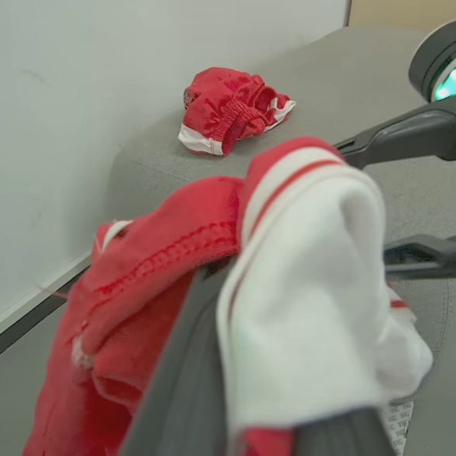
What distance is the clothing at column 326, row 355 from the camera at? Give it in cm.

approx. 6.5 centimeters

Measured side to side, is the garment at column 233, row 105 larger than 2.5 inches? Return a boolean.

true

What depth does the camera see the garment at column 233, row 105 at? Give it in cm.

approx. 54.0 centimeters

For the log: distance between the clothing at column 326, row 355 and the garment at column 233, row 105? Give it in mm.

approx. 499 millimeters

